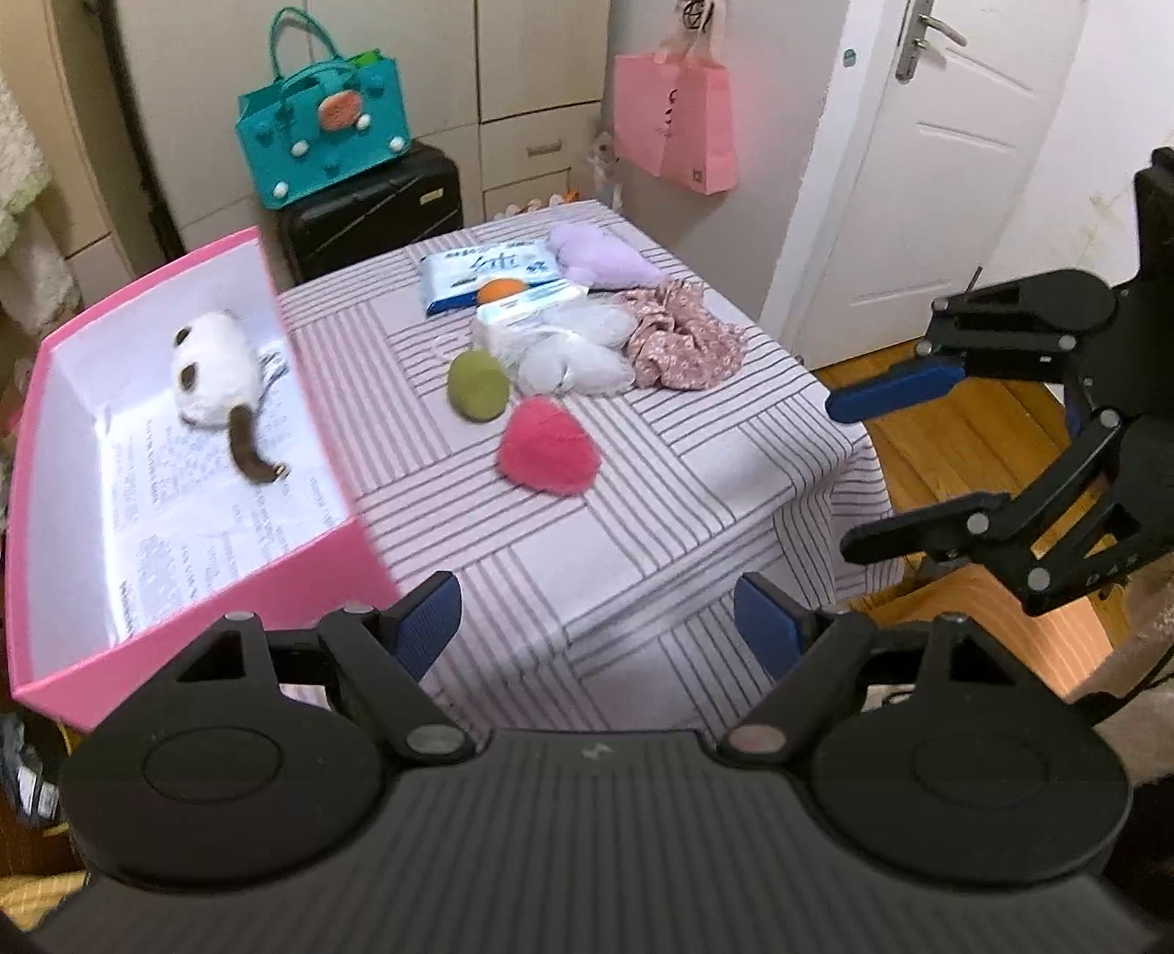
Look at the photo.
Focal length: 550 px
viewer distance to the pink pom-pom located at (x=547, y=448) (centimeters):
31.2
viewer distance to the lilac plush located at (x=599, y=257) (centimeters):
43.5
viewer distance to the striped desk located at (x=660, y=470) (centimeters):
35.3
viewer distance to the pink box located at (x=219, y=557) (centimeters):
28.3
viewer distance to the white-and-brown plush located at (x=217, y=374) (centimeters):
30.8
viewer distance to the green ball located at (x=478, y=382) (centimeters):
34.7
